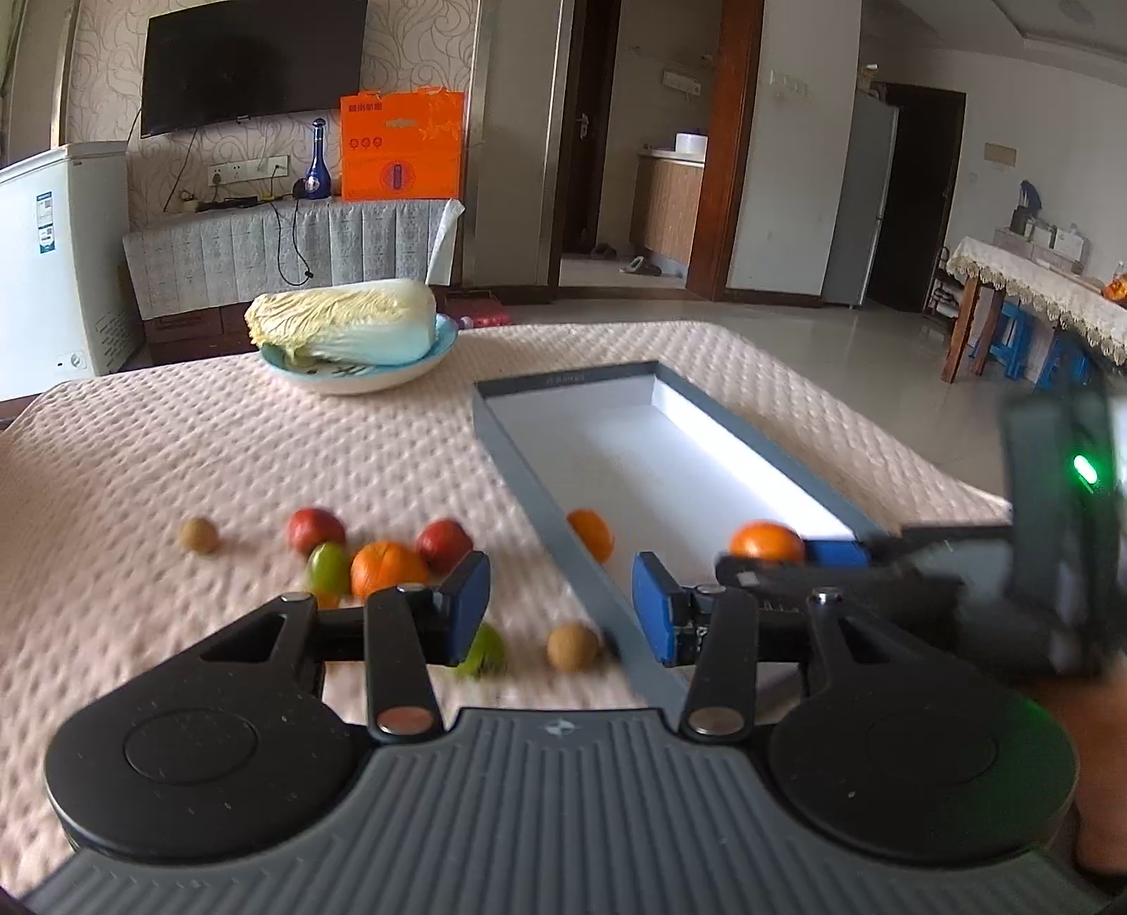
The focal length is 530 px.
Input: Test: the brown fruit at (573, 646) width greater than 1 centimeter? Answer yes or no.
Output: yes
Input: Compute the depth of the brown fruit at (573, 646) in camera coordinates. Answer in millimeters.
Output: 225 millimeters
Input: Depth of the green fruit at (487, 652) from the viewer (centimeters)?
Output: 21.7 centimeters
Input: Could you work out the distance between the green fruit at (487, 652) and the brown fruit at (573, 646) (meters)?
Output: 0.039 meters
